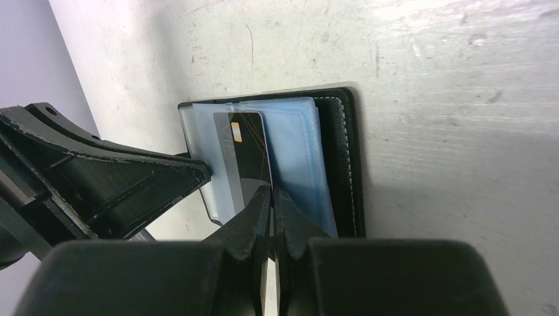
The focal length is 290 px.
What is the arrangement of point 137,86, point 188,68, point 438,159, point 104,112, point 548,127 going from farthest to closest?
1. point 104,112
2. point 137,86
3. point 188,68
4. point 438,159
5. point 548,127

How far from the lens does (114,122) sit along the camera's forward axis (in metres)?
0.434

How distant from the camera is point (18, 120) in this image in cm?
15.6

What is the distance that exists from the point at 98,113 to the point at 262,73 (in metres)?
0.482

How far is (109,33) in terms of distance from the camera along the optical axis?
0.305 metres

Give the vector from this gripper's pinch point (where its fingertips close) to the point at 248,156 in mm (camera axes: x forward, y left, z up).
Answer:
(11, 13, 19)

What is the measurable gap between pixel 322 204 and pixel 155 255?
0.101 metres

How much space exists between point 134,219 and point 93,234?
2.5 cm

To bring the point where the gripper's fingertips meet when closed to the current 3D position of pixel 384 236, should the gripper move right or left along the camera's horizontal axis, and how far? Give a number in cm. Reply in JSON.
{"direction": "right", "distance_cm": 4.8}

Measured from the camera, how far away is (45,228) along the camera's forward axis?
0.532 feet

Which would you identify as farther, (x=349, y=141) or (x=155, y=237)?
(x=155, y=237)

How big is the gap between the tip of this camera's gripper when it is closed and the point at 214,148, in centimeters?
6.2

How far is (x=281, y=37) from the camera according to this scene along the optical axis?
0.408 feet

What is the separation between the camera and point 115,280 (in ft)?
0.101

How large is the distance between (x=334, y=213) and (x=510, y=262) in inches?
2.42

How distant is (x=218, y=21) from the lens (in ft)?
0.507

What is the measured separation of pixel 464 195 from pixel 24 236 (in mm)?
213

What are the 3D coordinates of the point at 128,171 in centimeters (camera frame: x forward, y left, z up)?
(18.5, 9.7, -0.9)

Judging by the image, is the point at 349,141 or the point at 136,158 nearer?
the point at 349,141

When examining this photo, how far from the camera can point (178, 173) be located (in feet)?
0.652

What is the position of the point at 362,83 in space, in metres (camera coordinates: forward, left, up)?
(0.103, -0.031, 0.027)

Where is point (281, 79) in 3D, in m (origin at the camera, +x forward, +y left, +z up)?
(0.133, -0.002, 0.036)

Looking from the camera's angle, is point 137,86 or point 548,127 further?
point 137,86

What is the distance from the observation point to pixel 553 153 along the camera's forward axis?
0.071 metres

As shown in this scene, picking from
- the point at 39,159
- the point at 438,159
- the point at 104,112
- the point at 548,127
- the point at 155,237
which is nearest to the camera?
the point at 548,127

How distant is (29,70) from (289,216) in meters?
0.653

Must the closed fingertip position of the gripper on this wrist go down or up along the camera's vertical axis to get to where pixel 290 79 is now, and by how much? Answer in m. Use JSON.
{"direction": "up", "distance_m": 0.054}
